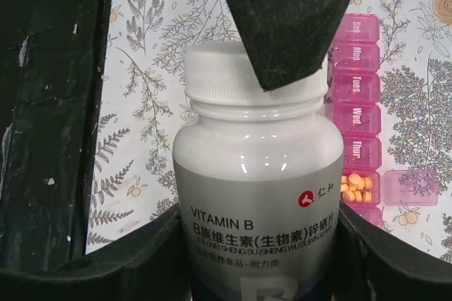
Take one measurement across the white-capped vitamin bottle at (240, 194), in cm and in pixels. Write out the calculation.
Physical size ≈ 4.5 cm
Edge pixels: (177, 189), (338, 202)
Size in the image = sqrt((338 - 177)^2 + (202 - 189)^2) = 162 px
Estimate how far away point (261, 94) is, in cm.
8.0
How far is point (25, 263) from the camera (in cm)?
28.1
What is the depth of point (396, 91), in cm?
31.6
